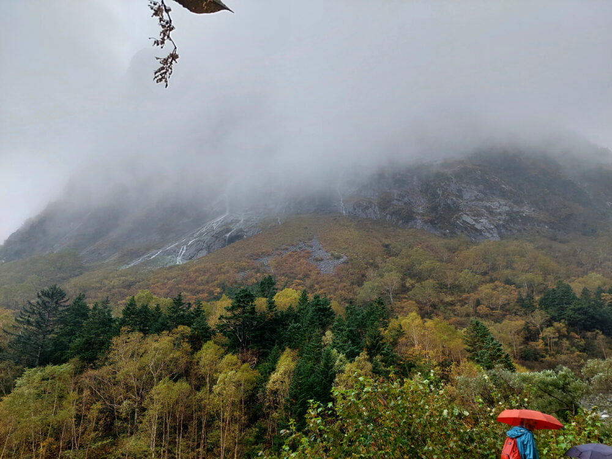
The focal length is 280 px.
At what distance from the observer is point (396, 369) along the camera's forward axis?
1314 inches

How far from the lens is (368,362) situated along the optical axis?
34.8 m

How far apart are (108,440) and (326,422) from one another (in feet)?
112

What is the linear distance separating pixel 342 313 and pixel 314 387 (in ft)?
125

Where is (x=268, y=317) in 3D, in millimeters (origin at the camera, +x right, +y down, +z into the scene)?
(-6722, 15944, 51594)

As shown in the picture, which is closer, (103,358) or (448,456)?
(448,456)

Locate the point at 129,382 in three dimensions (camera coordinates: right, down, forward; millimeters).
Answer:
(-20638, 17848, 33219)

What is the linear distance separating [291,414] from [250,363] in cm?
1490

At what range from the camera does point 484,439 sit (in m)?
7.24

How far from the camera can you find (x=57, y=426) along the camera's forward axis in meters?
30.4

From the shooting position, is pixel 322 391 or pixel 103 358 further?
pixel 103 358

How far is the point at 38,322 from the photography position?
49.4m

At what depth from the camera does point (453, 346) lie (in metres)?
47.3

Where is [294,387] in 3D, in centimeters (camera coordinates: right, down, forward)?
(-129, 1792, 3231)

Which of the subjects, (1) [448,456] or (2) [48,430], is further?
(2) [48,430]

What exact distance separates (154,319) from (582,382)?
54.8 m

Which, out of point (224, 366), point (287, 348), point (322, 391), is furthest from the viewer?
point (287, 348)

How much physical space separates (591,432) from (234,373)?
3046cm

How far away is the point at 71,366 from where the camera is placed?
36312 mm

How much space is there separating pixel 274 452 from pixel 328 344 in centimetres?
1583

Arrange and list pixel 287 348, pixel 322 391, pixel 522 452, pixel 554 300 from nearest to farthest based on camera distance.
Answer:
pixel 522 452 < pixel 322 391 < pixel 287 348 < pixel 554 300

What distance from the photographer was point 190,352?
4159 centimetres

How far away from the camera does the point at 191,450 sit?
32.5 metres
